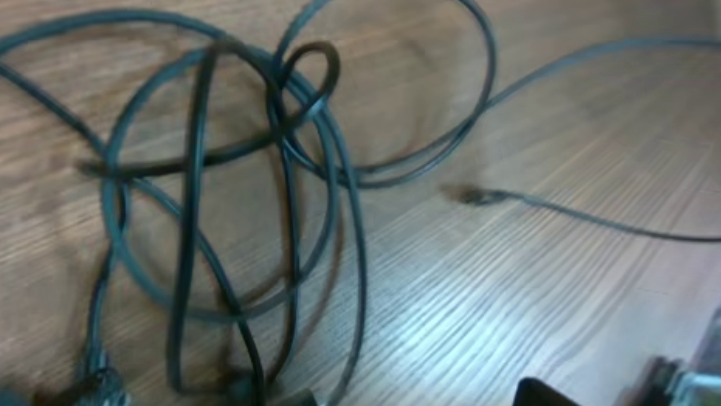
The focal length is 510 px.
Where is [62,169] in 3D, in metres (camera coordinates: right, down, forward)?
(-0.098, -0.011, 0.159)

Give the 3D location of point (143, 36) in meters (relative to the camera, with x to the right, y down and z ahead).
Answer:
(-0.079, -0.061, 0.180)

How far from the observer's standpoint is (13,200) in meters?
0.148

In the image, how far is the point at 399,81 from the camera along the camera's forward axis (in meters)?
0.270

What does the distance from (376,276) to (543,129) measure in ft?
0.627

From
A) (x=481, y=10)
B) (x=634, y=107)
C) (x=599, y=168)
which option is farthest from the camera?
(x=634, y=107)

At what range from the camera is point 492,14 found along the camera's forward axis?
1.089 feet

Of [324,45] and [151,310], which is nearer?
[151,310]

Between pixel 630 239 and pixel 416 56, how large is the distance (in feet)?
0.966

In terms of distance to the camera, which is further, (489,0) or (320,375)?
(489,0)

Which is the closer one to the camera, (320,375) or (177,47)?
(177,47)

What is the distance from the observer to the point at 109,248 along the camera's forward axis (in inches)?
6.53

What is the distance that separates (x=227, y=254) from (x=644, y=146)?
1.440 feet

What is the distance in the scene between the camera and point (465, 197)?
301mm

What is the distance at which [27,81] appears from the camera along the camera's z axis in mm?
152

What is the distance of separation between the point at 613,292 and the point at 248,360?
34.1 centimetres

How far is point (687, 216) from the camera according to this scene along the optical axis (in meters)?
0.558

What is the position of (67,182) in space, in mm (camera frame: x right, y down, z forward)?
(-96, -7, 159)

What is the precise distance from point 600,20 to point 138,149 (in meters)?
0.407

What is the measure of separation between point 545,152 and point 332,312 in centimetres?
21.4

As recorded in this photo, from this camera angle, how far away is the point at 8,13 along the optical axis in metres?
0.152

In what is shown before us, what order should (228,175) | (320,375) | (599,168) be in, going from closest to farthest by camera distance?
(228,175) → (320,375) → (599,168)

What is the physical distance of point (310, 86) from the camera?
0.752ft
